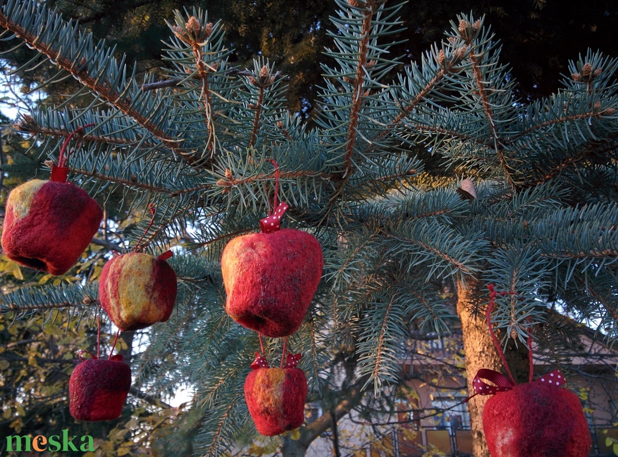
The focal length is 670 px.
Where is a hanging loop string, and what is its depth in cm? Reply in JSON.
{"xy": [491, 328], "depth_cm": 53.4}
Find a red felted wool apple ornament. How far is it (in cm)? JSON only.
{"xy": [272, 275], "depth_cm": 44.6}
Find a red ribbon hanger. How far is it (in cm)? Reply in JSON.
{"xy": [499, 376], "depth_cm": 52.5}
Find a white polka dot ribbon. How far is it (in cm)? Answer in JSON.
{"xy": [507, 382], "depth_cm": 52.0}
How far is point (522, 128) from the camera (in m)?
0.649
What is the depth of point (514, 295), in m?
0.539
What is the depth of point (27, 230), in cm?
47.6
